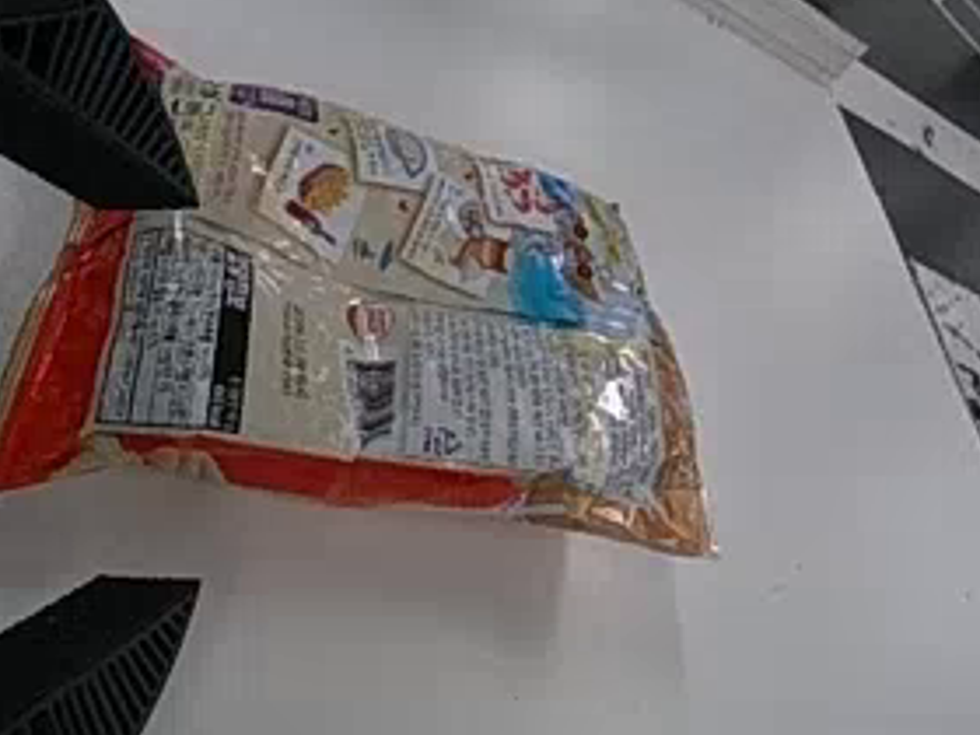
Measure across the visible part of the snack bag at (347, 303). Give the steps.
Actual span ≈ 19.7 cm
Edges: (55, 276), (662, 333)
Span in pixels = √((662 − 55)² + (333 − 276)²) = 610 px
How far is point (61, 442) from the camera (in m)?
0.19
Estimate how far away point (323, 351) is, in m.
0.21
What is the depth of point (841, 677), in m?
0.31
